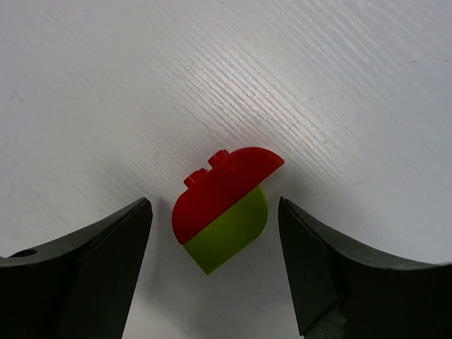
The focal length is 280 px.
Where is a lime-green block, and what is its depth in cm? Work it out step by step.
Position in the image: (242, 222)
Opposite edges: (195, 260), (266, 203)
Apparent size = √((266 − 195)² + (260 − 203)²) = 91 px
Actual size ≈ 4.4 cm
Depth = focal length × actual size / apparent size = 280 × 4.4 / 91 = 13.5 cm
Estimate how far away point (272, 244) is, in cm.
16.2
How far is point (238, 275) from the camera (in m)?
0.166
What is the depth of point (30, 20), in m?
0.161
